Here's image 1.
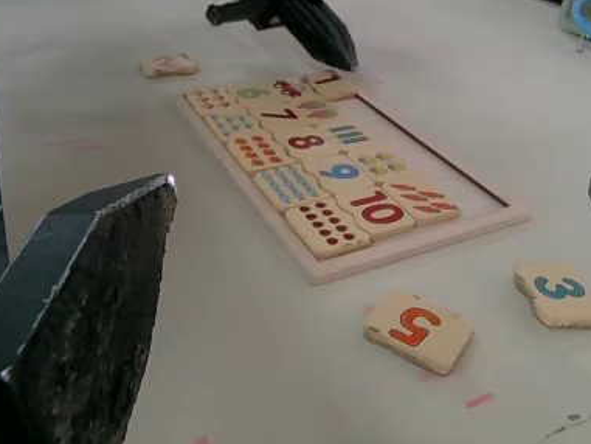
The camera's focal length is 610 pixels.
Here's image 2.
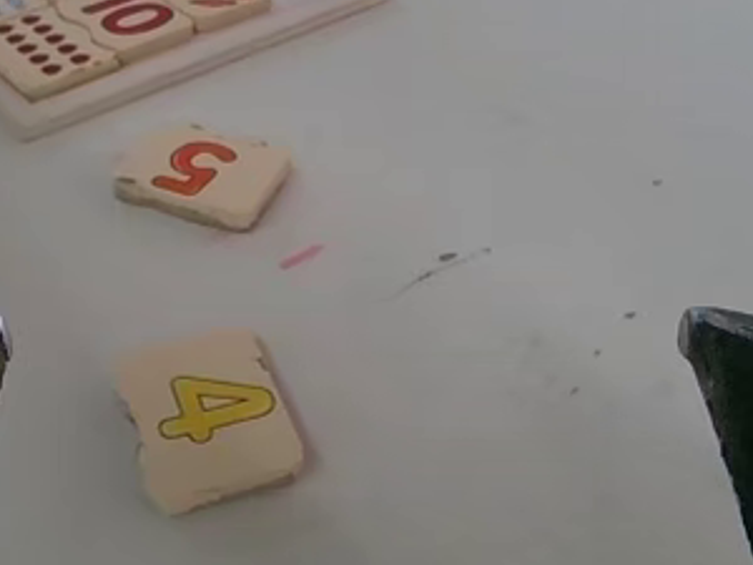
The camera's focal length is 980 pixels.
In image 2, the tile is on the left.
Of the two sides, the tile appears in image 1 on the right.
